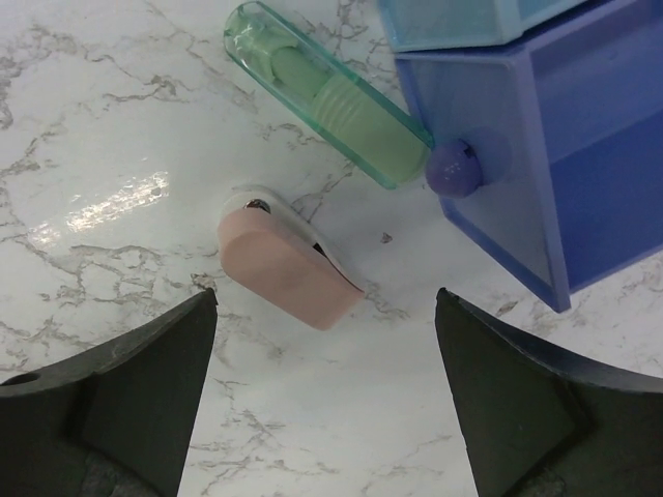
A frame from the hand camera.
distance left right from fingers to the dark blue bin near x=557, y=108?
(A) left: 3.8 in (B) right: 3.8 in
(B)
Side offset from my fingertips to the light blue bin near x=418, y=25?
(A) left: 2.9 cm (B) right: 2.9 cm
(B)
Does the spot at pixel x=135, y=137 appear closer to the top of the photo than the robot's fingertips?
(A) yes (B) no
(A)
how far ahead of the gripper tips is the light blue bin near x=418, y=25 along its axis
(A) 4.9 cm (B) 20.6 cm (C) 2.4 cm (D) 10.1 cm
(A)
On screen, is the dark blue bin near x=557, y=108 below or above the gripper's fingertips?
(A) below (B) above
(B)
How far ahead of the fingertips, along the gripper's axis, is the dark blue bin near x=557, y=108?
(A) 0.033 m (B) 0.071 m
(B)
